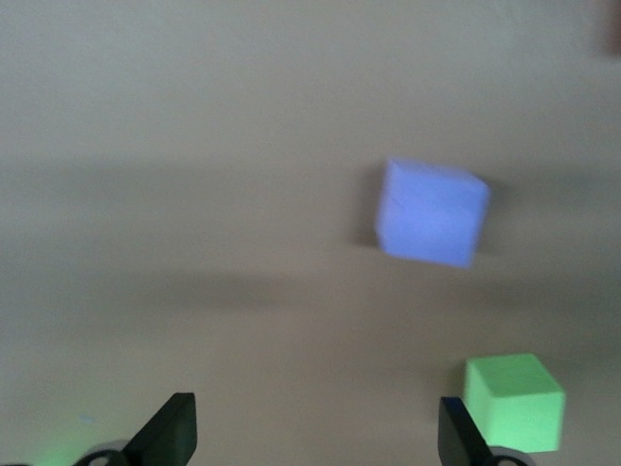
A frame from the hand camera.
the purple block @ (431, 208) in-plane gripper correction: 7cm to the right and 9cm up
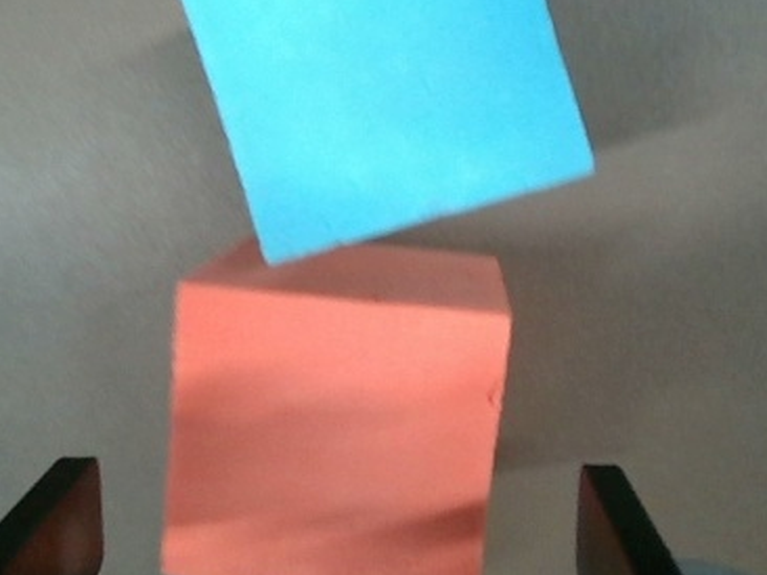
the light blue cube @ (374, 26) in-plane gripper correction: 1cm to the right and 9cm up
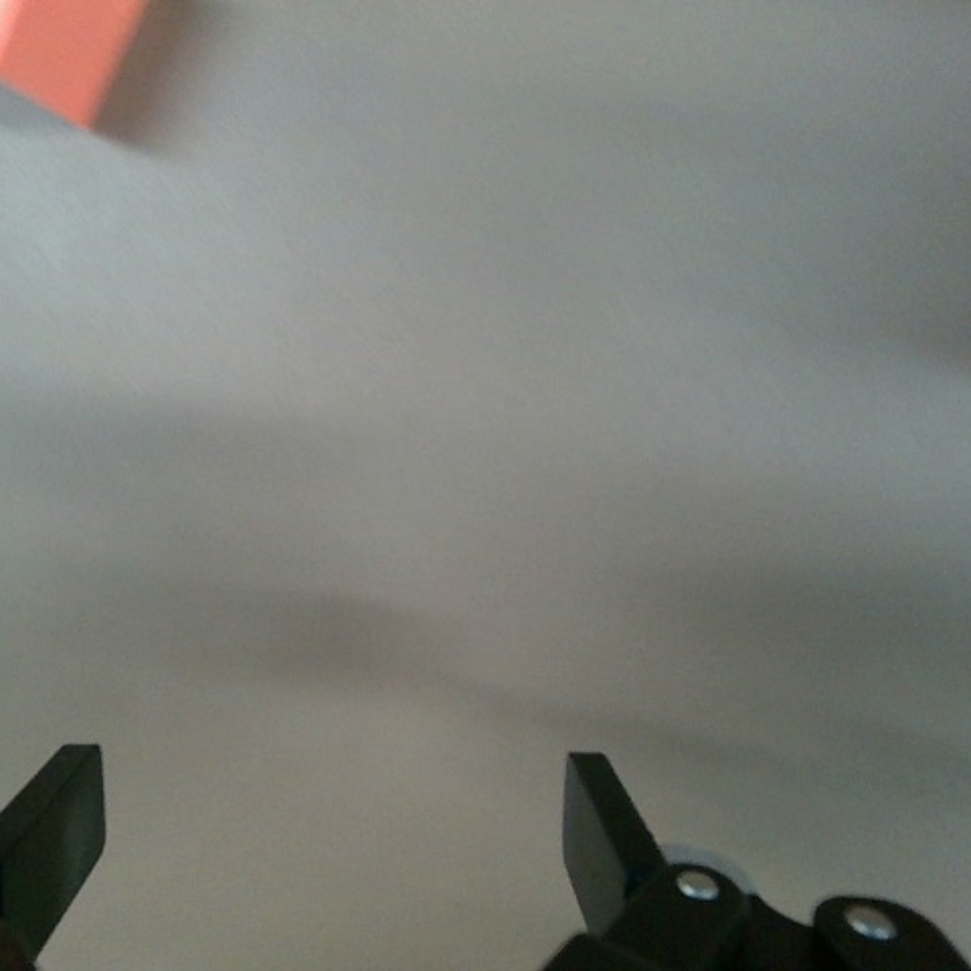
the orange block in-plane gripper correction: 10cm to the left and 20cm up
